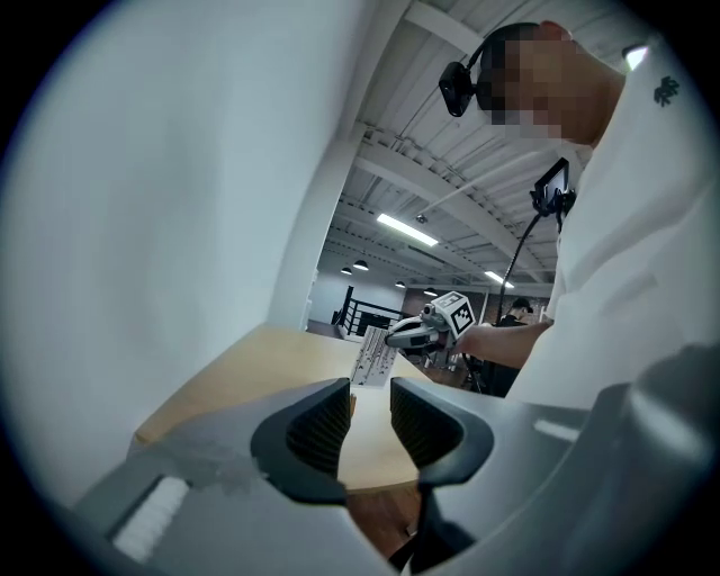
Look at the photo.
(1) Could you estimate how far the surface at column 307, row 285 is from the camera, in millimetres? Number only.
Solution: 1380
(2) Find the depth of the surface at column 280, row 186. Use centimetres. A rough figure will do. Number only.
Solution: 67
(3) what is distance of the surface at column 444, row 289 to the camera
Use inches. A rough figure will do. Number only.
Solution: 169
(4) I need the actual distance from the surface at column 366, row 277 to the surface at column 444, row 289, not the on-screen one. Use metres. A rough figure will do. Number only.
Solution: 2.13
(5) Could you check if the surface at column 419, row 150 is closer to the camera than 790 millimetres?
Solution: No.
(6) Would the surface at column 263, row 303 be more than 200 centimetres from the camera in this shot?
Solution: No.
